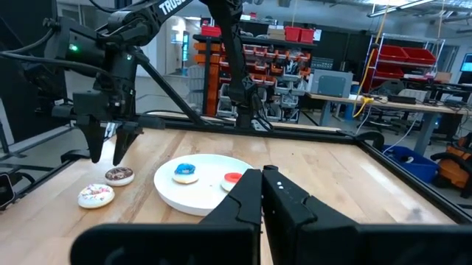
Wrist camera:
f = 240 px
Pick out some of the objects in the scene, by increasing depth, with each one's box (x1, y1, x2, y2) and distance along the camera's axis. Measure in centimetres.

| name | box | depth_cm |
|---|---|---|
| wooden workbench | [0, 130, 453, 265] | 30.8 |
| white sprinkled donut | [77, 184, 114, 209] | 36.0 |
| white plate | [154, 154, 252, 216] | 39.6 |
| red frosted donut | [224, 172, 242, 183] | 44.4 |
| blue frosted donut | [174, 163, 195, 175] | 45.9 |
| red plastic bin | [285, 26, 302, 42] | 198.4 |
| red plastic bin | [299, 29, 315, 43] | 199.9 |
| gray metal box | [310, 69, 353, 98] | 204.8 |
| blue plastic bin | [386, 146, 439, 183] | 210.5 |
| wooden workbench | [306, 93, 470, 155] | 234.8 |
| red plastic bin | [403, 48, 437, 65] | 342.1 |
| red plastic bin | [372, 45, 409, 62] | 347.7 |
| red plastic bin | [375, 66, 404, 79] | 351.5 |
| metal shelving rack | [364, 33, 445, 90] | 365.8 |

